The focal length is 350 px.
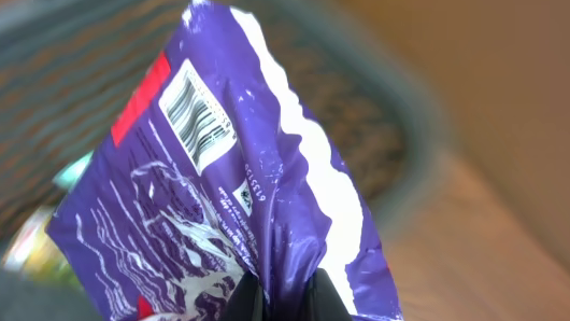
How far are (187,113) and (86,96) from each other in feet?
1.506

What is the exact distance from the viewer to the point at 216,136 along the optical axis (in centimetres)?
9.6

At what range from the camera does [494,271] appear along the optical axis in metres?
0.577

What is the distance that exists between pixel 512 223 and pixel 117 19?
0.764 m

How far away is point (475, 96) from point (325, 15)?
345mm

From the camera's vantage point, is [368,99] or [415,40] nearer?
[415,40]

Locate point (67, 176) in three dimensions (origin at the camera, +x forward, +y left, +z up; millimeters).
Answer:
(425, 272, -19)

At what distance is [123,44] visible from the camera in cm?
54.0

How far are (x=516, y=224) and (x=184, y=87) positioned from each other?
0.704 m

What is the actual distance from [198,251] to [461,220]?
23.91 inches

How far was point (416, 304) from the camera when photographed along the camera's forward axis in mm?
521

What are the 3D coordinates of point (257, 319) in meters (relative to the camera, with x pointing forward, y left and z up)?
(0.069, 0.006, -0.032)

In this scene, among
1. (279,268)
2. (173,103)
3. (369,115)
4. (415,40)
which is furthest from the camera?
(369,115)

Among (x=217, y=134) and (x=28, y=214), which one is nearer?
(x=217, y=134)

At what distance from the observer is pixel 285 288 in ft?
0.247

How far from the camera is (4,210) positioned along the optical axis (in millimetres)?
385

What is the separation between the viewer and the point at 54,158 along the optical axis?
16.86 inches

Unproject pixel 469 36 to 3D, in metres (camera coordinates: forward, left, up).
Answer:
(0.541, -0.282, 0.190)

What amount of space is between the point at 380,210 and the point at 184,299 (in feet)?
1.653

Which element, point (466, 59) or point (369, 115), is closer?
point (466, 59)

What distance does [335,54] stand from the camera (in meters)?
0.715

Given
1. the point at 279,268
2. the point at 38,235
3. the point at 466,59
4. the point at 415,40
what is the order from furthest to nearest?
the point at 415,40
the point at 466,59
the point at 38,235
the point at 279,268

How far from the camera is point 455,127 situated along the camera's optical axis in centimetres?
63.6
